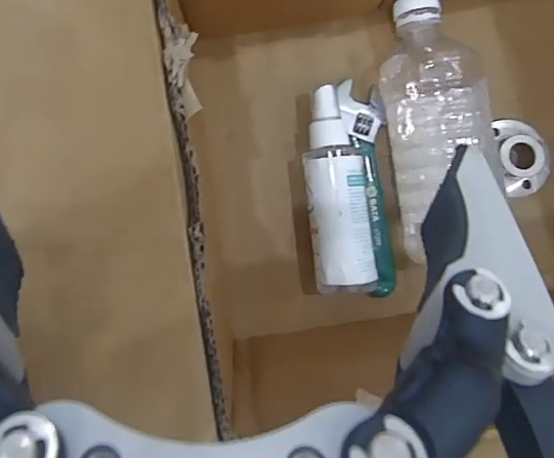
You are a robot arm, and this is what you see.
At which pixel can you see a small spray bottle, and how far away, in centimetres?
[336, 215], 32.6 cm
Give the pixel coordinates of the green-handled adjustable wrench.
[379, 237]
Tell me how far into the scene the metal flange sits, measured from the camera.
35.9 cm.
